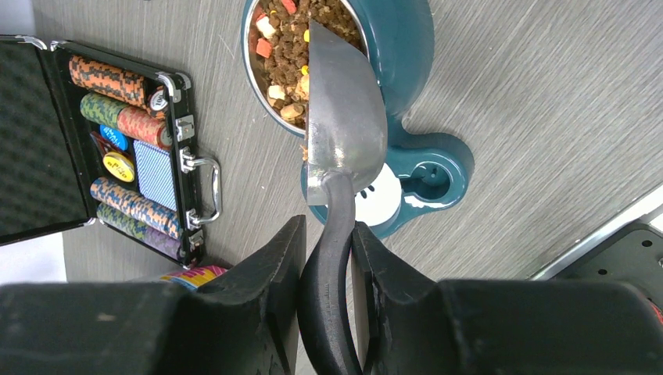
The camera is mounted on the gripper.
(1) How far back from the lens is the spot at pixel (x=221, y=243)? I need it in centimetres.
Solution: ~51.7 centimetres
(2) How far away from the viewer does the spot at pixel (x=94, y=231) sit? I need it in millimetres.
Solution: ~687 millimetres
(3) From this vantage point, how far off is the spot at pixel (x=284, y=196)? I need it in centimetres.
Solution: ~41.8 centimetres
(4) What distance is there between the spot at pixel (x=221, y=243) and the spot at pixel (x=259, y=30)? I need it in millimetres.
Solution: ~340 millimetres
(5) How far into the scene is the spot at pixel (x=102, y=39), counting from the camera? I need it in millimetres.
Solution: ~435 millimetres
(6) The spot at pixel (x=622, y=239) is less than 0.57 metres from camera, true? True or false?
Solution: True
